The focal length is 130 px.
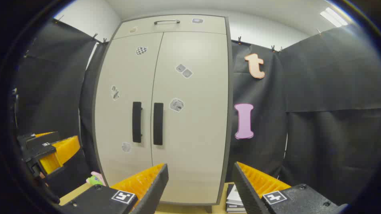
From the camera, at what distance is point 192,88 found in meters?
0.437

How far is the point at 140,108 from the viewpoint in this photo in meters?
0.431

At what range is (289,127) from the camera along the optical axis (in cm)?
86.9

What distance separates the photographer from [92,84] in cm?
87.8

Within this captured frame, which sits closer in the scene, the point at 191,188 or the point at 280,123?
the point at 191,188

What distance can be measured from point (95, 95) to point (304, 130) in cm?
130.1

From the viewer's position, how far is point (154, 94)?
438mm

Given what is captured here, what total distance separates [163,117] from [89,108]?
87.4cm

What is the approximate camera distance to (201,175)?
0.427m

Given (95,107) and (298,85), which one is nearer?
(95,107)

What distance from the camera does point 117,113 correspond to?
441 millimetres

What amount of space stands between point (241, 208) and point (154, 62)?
0.875m

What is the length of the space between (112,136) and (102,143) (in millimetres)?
70

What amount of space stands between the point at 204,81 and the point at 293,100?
0.866m

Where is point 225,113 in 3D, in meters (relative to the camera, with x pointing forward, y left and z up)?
(0.433, -0.118, -0.022)

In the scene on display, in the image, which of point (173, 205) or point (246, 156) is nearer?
point (173, 205)

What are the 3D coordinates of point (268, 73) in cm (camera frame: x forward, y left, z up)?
(93.7, -64.6, 35.0)

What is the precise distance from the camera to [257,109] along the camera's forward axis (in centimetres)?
91.2

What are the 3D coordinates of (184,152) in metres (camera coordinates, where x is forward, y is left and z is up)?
(0.430, 0.024, -0.177)

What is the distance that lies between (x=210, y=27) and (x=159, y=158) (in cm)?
62.0

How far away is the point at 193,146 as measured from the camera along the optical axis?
43.1 cm
